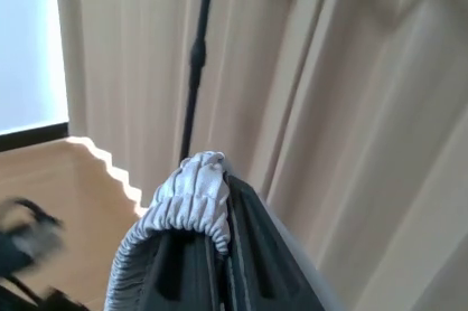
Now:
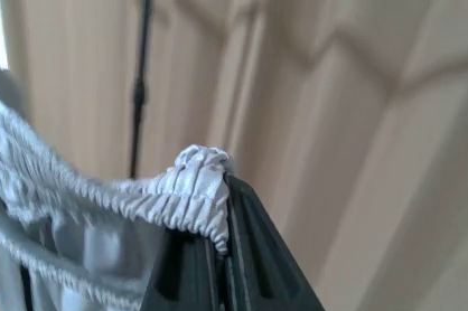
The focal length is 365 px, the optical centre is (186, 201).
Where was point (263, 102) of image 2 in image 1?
[335, 64]
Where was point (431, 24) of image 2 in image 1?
out of view
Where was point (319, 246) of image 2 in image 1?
[386, 224]
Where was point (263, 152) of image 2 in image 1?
[330, 120]
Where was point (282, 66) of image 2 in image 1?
[361, 23]
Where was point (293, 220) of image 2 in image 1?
[357, 195]
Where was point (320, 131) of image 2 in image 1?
[399, 97]
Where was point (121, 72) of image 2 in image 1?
[178, 33]
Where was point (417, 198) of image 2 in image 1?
out of view
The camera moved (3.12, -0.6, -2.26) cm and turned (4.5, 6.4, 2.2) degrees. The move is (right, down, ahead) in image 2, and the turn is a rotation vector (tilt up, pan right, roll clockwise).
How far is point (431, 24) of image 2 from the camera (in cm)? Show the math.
Match in image 1: out of view, so can't triangulate
Estimated depth ≈ 49.5 cm
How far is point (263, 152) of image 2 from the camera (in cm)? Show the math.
Match in image 1: (330, 120)
Lens distortion: small
Corrected for the turn = (330, 120) rotated by (-4.5, -6.4, -2.2) degrees = (281, 148)
Disparity in x = 281 - 263 = 18 px
Pixels from centre = 281 - 186 = 95 px
Depth = (focal length × move right - pixels from centre × move ahead) / disparity = (365 × 3.12 - 95 × (-2.26)) / 18 = (1138.8 - (-214.7)) / 18 = 1353.5 / 18 = 75.2 cm
